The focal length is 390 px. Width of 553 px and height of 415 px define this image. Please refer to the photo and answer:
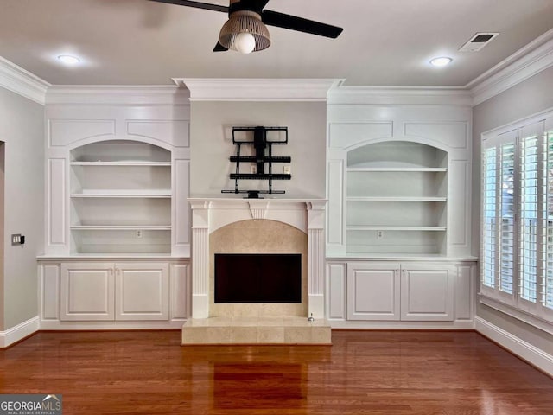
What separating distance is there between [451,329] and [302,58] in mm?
3512

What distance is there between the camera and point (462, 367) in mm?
3514

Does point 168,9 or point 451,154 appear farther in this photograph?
point 451,154

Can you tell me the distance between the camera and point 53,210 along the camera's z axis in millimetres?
4629

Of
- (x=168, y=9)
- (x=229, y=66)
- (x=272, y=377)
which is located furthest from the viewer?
(x=229, y=66)

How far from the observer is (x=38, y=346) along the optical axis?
406 centimetres

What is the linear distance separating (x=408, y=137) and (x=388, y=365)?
2595 mm

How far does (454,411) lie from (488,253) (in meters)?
2.07

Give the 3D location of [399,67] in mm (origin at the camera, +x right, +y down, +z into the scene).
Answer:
(1232, -1405, 3863)

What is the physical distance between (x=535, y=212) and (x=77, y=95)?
503 centimetres

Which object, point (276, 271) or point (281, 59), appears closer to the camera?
point (281, 59)

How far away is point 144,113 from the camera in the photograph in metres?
4.65

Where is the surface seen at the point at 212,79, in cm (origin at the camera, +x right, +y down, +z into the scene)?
(-70, -141, 426)

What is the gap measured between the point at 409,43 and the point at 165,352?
3674 mm

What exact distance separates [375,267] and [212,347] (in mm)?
2050

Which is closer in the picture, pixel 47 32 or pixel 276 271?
pixel 47 32

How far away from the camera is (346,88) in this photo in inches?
179

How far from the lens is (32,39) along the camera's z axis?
324cm

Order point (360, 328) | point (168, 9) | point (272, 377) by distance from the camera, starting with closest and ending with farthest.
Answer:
point (168, 9) < point (272, 377) < point (360, 328)

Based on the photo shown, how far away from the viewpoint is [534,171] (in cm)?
346

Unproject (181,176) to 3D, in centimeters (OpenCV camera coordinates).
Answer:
(-115, -37, 463)

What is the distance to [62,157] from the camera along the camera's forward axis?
4641 mm

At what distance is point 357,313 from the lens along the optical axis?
457 cm
